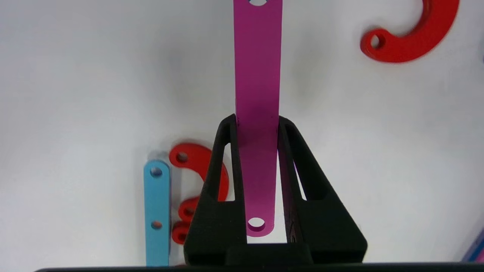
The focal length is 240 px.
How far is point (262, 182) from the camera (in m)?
0.134
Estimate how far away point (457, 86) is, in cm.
18.3
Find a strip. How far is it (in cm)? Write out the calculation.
Position in the image: (257, 68)
Opposite edges: (236, 118), (278, 118)
Span in the image = 278 - 236 = 42 px
Physical span ≈ 2.1 cm
Distance from the camera = focal length * physical span / span in the image = 240 * 2.1 / 42 = 12.0 cm
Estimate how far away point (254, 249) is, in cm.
6.1
